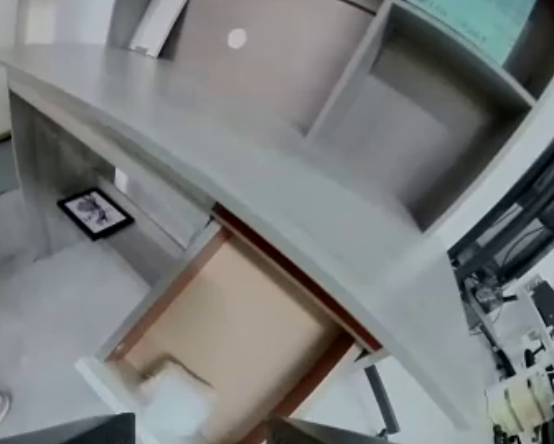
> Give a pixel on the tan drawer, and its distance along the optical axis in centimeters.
(x=236, y=330), 26 cm
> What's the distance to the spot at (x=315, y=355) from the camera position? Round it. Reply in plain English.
I'd estimate 27 cm.
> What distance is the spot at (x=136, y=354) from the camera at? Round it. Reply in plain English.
I'd say 23 cm.
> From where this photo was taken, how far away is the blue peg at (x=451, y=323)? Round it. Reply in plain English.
I can't spot any blue peg.
